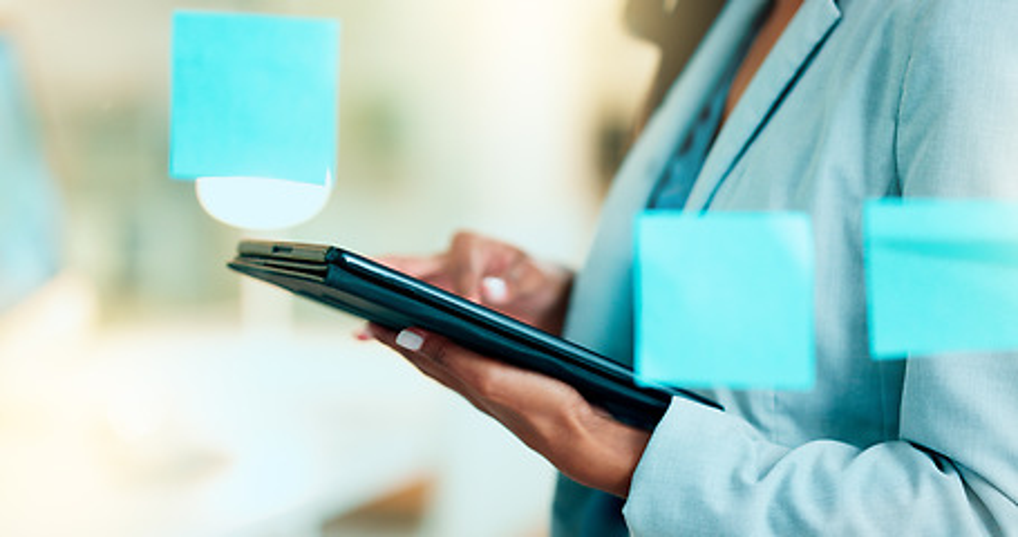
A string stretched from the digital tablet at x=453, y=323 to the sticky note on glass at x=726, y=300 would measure 148 mm.
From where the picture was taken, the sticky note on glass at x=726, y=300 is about 624 mm away.
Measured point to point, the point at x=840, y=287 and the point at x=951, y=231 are 59 mm apart.
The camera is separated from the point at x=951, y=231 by 545 mm.
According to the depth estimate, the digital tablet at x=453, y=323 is 540 mm from the camera.
